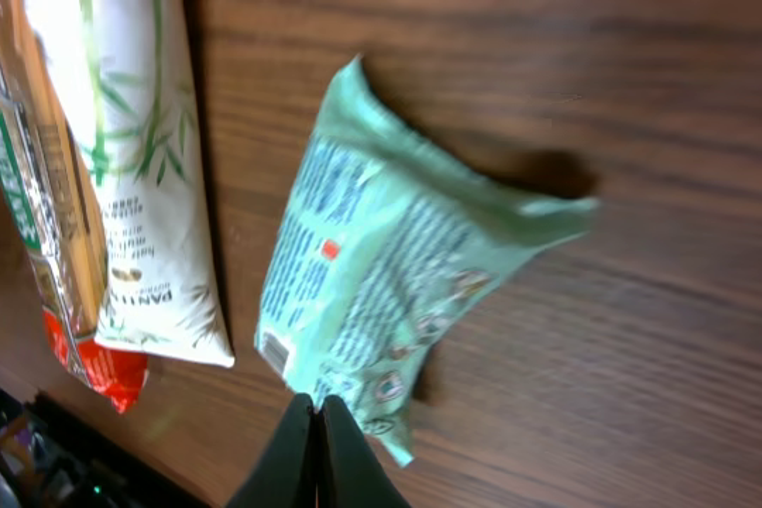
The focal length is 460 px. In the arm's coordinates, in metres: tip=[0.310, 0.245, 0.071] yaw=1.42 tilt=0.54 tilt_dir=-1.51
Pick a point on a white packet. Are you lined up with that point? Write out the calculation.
White packet: at (116, 50)
Spot straight below the gripper: (404, 294)
Offset right in the picture ≈ -0.095 m
Offset up in the picture ≈ 0.060 m
Picture right, in the arm's axes = (cos(yaw), sin(yaw)) = (cos(1.42), sin(1.42)) = (0.150, 0.989)
Picture up, in the arm's axes = (-sin(yaw), cos(yaw)) = (-0.989, 0.150)
Move = offset right * picture right + offset up * picture up = -0.095 * (0.150, 0.989) + 0.060 * (-0.989, 0.150) = (-0.074, -0.085) m
New position = tip + move = (0.310, 0.245) + (-0.074, -0.085) = (0.236, 0.160) m
Distance to move = sqrt((-0.074)^2 + (-0.085)^2) = 0.113 m
Lined up (within 0.02 m)? 0.113 >= 0.02, so no
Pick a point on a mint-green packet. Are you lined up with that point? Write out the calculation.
Mint-green packet: at (408, 234)
Spot straight below the gripper: (404, 294)
Offset right in the picture ≈ -0.002 m
Offset up in the picture ≈ 0.018 m
Picture right, in the arm's axes = (cos(yaw), sin(yaw)) = (cos(1.42), sin(1.42)) = (0.150, 0.989)
Picture up, in the arm's axes = (-sin(yaw), cos(yaw)) = (-0.989, 0.150)
Move = offset right * picture right + offset up * picture up = -0.002 * (0.150, 0.989) + 0.018 * (-0.989, 0.150) = (-0.018, 0.001) m
New position = tip + move = (0.310, 0.245) + (-0.018, 0.001) = (0.292, 0.246) m
Distance to move = sqrt((-0.018)^2 + 0.001^2) = 0.018 m
Lined up (within 0.02 m)? 0.018 < 0.02, so yes
